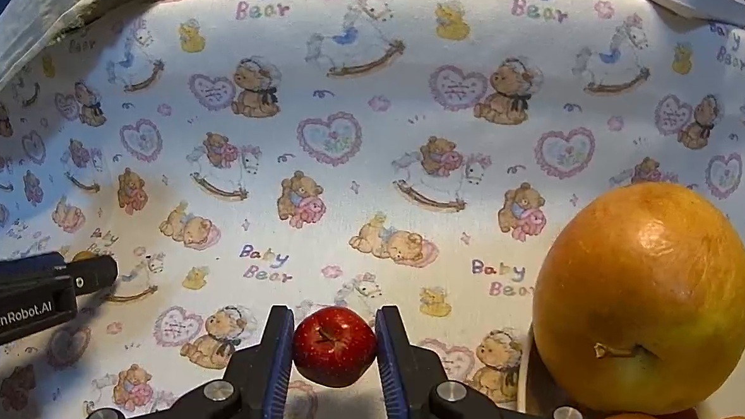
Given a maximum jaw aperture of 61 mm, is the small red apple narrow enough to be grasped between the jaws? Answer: Yes
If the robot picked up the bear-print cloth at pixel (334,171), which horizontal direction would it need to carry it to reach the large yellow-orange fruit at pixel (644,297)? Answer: right
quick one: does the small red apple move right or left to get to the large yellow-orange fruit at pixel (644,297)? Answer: right
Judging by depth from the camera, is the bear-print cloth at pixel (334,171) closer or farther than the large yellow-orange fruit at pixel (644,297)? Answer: farther
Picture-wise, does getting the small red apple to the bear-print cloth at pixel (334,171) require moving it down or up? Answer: up
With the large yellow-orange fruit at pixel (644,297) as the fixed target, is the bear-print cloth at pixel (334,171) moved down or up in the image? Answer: down
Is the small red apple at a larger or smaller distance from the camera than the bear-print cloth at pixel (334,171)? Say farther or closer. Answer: closer
